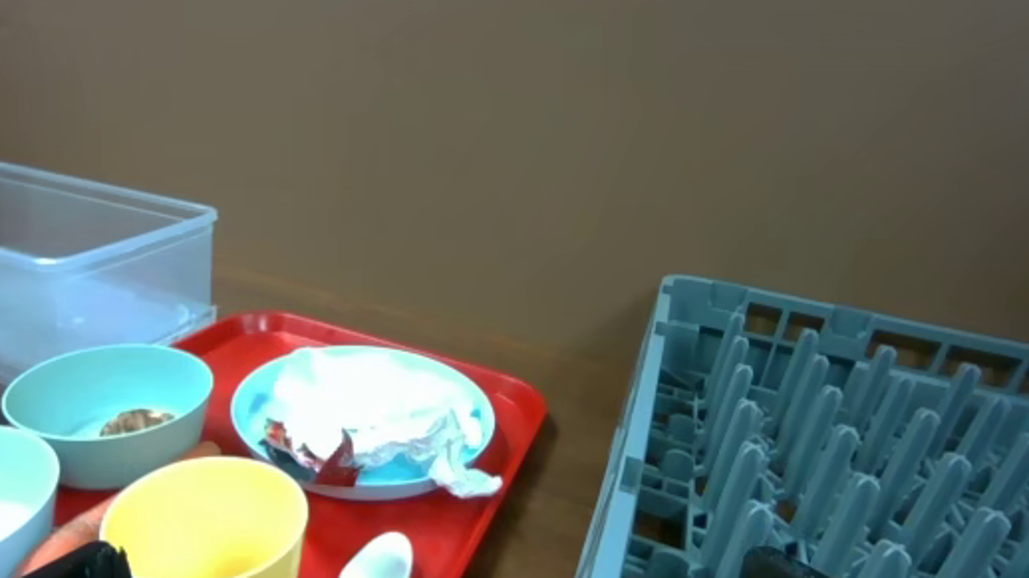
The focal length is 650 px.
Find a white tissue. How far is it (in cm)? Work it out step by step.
Location: (382, 404)
Opposite edges: (275, 383), (481, 442)
Span in pixels = √((481 - 275)² + (442 - 383)²) = 214 px
Actual span ≈ 14.8 cm
Distance = focal length · actual span / span in pixels = 650 · 14.8 / 214 = 45.0 cm
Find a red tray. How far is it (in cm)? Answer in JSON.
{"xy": [443, 523], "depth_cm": 38.3}
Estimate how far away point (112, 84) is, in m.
0.73
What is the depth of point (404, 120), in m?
0.62
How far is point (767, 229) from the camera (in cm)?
53.2
